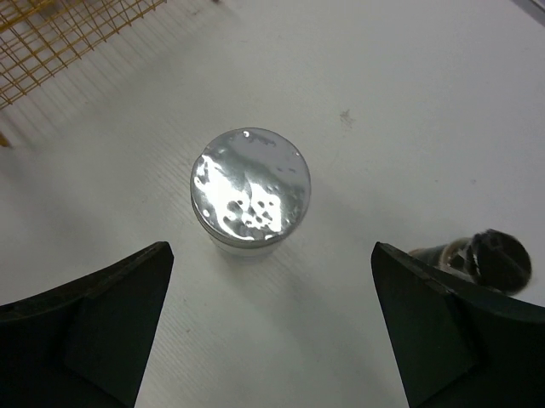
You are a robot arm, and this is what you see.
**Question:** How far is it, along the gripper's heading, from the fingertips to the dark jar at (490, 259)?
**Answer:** Still 1.0 in.

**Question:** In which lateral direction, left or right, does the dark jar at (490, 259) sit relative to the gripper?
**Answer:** Looks like right.

